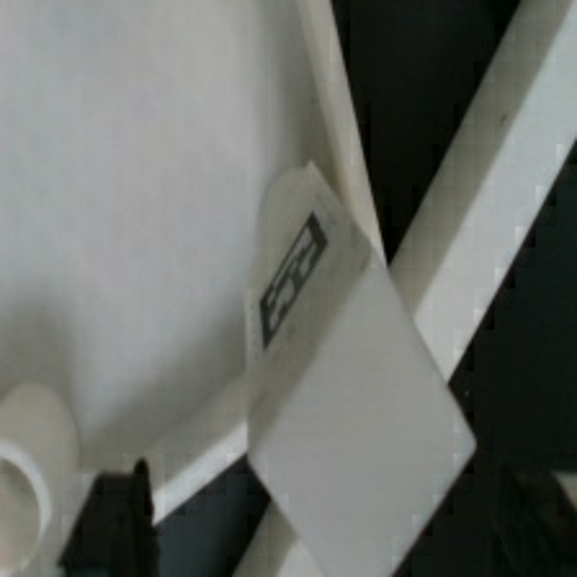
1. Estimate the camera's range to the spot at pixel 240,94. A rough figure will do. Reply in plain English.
The camera sees the spot at pixel 240,94 at a depth of 15 cm.
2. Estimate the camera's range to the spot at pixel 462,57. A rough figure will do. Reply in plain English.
The camera sees the spot at pixel 462,57 at a depth of 16 cm.
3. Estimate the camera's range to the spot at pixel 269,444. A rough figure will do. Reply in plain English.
The camera sees the spot at pixel 269,444 at a depth of 7 cm.
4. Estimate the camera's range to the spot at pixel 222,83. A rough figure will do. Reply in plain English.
The camera sees the spot at pixel 222,83 at a depth of 15 cm.
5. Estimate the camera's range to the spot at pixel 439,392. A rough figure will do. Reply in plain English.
The camera sees the spot at pixel 439,392 at a depth of 7 cm.
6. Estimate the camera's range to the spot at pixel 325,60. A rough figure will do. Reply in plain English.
The camera sees the spot at pixel 325,60 at a depth of 13 cm.
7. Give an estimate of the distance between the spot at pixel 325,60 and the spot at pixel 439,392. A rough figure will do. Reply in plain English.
The direct distance between the spot at pixel 325,60 and the spot at pixel 439,392 works out to 7 cm.
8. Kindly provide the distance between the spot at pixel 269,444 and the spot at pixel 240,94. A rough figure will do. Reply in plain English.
The distance separating the spot at pixel 269,444 and the spot at pixel 240,94 is roughly 10 cm.
